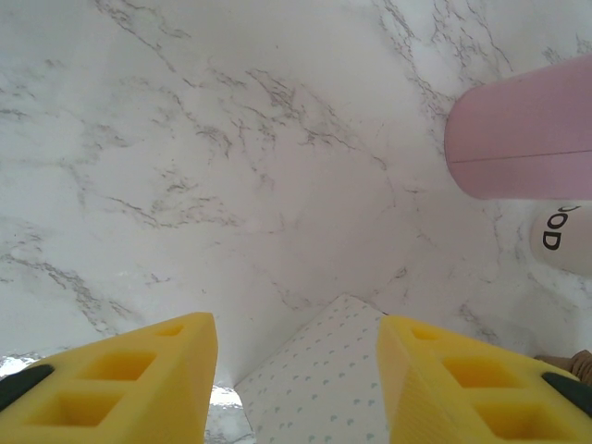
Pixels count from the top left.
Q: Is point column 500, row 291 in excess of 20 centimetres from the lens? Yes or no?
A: Yes
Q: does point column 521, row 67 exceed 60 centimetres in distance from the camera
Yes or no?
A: No
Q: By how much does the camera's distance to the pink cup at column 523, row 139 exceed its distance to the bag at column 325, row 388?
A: Around 5.6 centimetres
